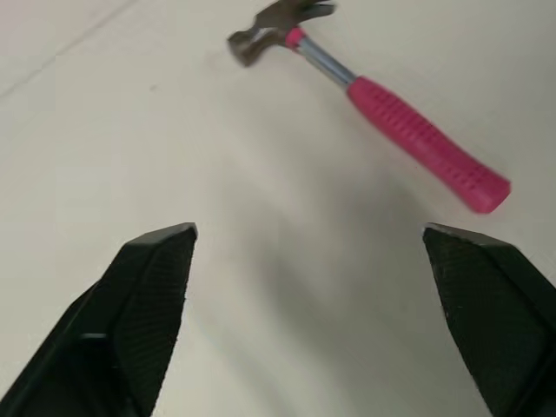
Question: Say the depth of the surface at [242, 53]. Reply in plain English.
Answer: Roughly 8.0 inches.

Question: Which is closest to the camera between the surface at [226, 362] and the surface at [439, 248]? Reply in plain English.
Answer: Pretty sure it's the surface at [439, 248].

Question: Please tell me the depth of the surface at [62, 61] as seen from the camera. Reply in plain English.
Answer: About 9.4 inches.

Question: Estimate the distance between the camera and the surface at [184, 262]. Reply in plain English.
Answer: 3.6 inches, roughly.

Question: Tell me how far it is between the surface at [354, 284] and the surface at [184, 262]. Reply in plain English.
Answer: Around 3.7 inches, point to point.

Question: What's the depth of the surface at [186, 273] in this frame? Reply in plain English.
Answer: I'd say 3.7 inches.

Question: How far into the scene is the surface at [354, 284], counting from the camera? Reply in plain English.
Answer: That's 6.3 inches.

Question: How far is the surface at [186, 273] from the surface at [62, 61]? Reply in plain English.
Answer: They're about 9.0 inches apart.

